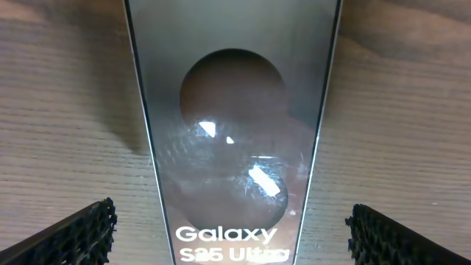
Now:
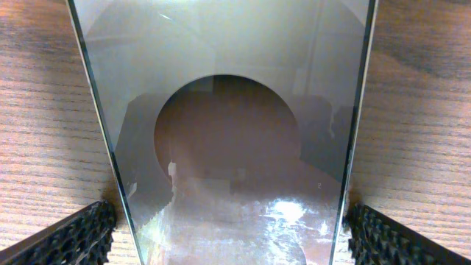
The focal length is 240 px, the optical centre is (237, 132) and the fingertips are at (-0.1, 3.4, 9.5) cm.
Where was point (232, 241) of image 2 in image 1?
[234, 178]
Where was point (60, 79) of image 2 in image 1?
[103, 49]
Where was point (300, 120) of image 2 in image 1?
[288, 84]
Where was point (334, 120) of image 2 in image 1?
[311, 83]
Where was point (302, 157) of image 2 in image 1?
[287, 112]
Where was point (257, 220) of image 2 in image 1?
[253, 161]
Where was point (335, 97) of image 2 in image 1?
[311, 65]
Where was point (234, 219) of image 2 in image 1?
[235, 161]
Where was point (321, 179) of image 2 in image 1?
[301, 129]
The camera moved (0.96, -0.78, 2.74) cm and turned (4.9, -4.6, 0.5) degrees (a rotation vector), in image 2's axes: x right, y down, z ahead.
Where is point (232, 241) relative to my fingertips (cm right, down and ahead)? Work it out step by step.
Same point in image 1: (234, 178)
Lens distortion: small
Corrected for the turn = (234, 178) rotated by (-4.9, 4.6, -0.5) degrees = (254, 200)
Disparity in y = 200 - 241 = -41 px
Pixels from centre = 200 - 132 = 68 px
Depth = (focal length * move down - pixels from centre * move ahead) / disparity = (240 * (-0.78) - 68 * 2.74) / (-41) = (-187.2 - 186.32) / (-41) = -373.52 / (-41) = 9.1 cm
Right of the camera = (x - centre x) * depth / focal length = (232 - 237) * 9.1 / 240 = -0.2 cm
Down from the camera = (y - centre y) * depth / focal length = (241 - 132) * 9.1 / 240 = 4.1 cm
From the fingertips = (right, down, depth) - fingertips = (-0.2, 4.1, 9.1) - (-0.1, 3.4, 9.5) = (-0.1, 0.7, -0.4) cm
Between the fingers? yes
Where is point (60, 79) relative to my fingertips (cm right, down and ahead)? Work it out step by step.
Same point in image 1: (103, 49)
Lens distortion: small
Corrected for the turn = (103, 49) rotated by (-4.9, 4.6, -0.5) degrees = (130, 75)
Disparity in x = 130 - 60 = 70 px
Pixels from centre = 130 - 237 = -107 px
Depth = (focal length * move right - pixels from centre * move ahead) / disparity = (240 * 0.96 - (-107) * 2.74) / 70 = (230.4 - (-293.18)) / 70 = 523.58 / 70 = 7.5 cm
Right of the camera = (x - centre x) * depth / focal length = (60 - 237) * 7.5 / 240 = -5.5 cm
Down from the camera = (y - centre y) * depth / focal length = (79 - 132) * 7.5 / 240 = -1.7 cm
From the fingertips = (right, down, depth) - fingertips = (-5.5, -1.7, 7.5) - (-0.1, 3.4, 9.5) = (-5.4, -5.1, -2.0) cm
Between the fingers? no
